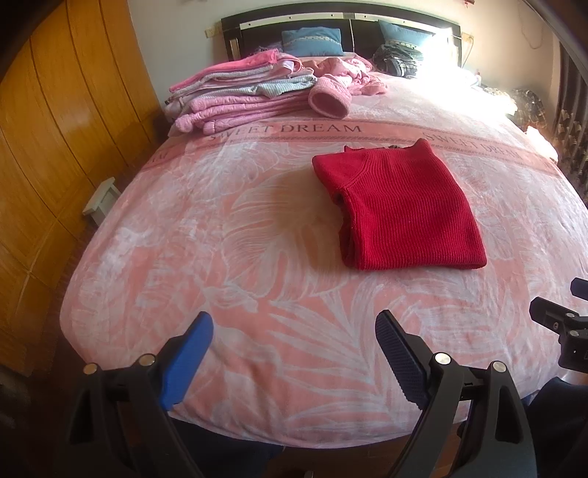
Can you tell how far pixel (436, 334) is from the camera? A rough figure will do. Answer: It's about 0.20m away.
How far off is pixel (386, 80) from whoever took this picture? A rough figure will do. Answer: It's roughly 0.84m from the lens.
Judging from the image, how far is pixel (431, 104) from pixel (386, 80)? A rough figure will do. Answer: 0.38m or so.
